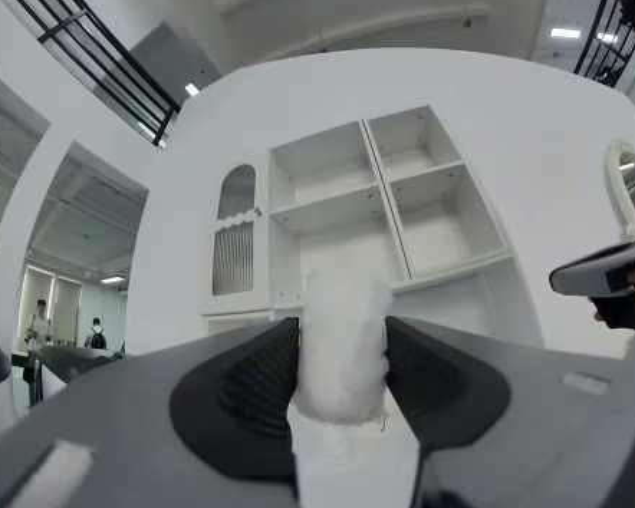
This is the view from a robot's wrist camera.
Is the spot at 405,170 or the spot at 303,92 the nearer one? Use a full sentence. -> Out of the spot at 405,170 and the spot at 303,92, closest to the camera is the spot at 405,170.
Would you say the spot at 453,312 lies more than 0.37m from where the camera is? (yes/no) -> Yes
closer to camera: the spot at 499,274 or the spot at 249,43? Use a full sentence. -> Between the spot at 499,274 and the spot at 249,43, the lens is nearest to the spot at 499,274.
Report the point-to-point distance between the spot at 453,312 and the spot at 249,43. Measure in m. A rough figure will do. Use a full sentence. -> The distance of the spot at 453,312 from the spot at 249,43 is about 5.1m.
